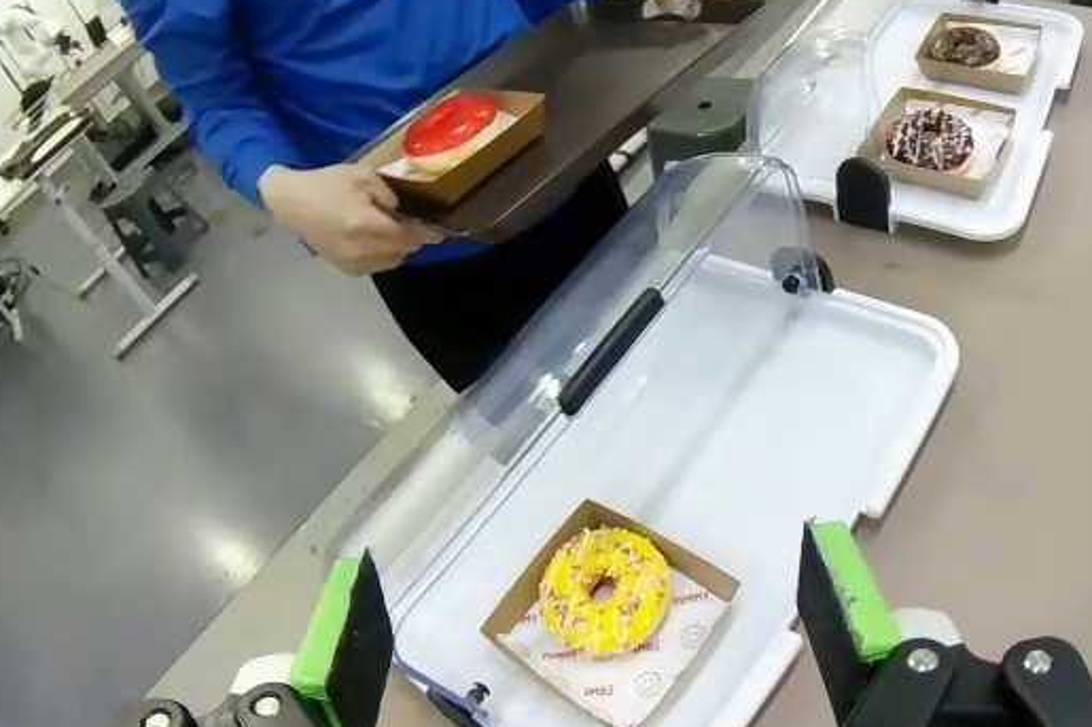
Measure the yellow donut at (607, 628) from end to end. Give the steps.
Real span ≈ 9.3 cm
Endpoints: (560, 638), (653, 545)
Span in the image = √((653 - 560)² + (638 - 545)²) = 132 px
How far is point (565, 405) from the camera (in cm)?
42.7
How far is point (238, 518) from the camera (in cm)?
202.8
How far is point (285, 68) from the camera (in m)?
0.73
